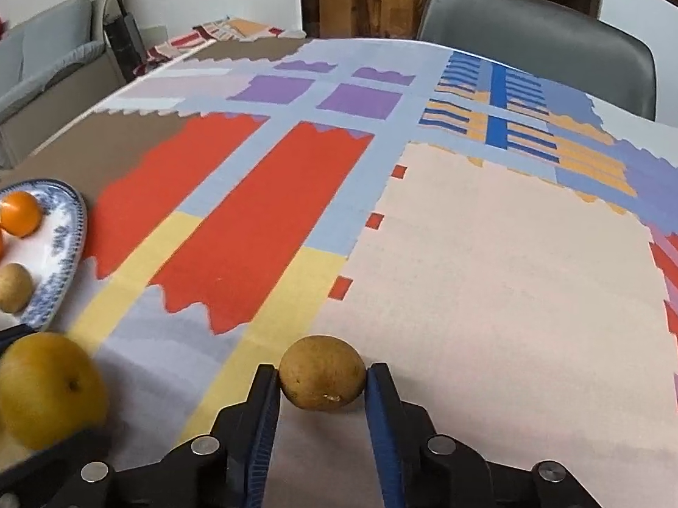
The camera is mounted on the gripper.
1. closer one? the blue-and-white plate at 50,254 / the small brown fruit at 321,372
The small brown fruit.
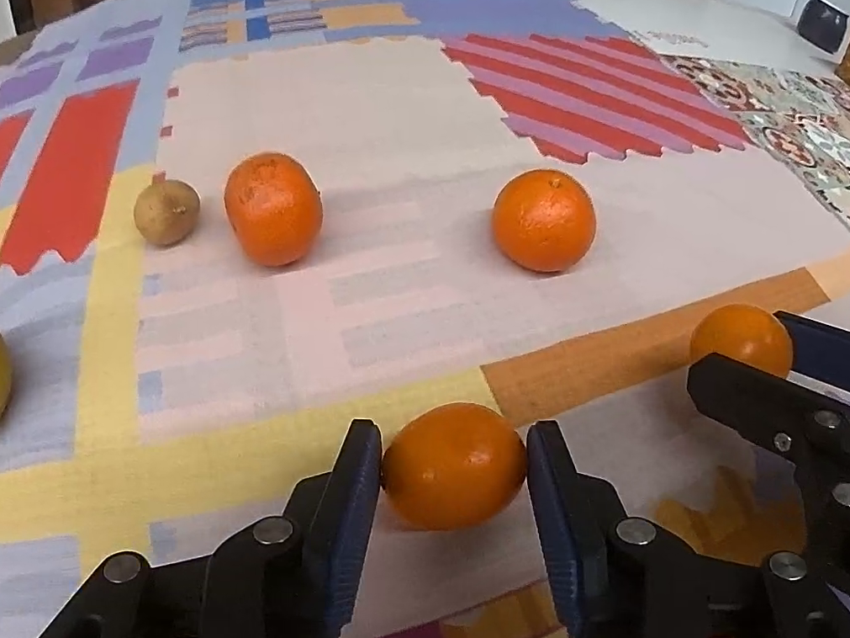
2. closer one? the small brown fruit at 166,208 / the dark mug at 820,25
The small brown fruit.
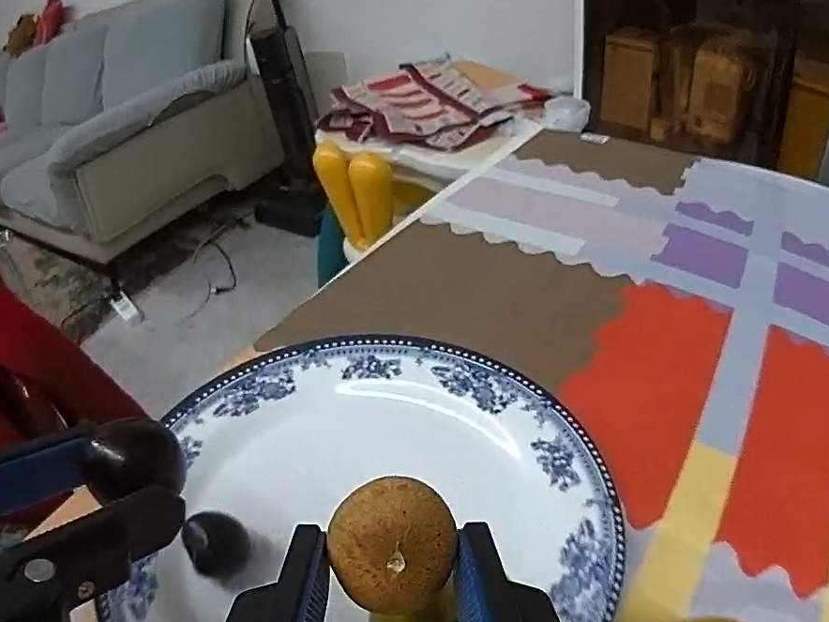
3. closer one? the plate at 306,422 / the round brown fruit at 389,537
The round brown fruit.
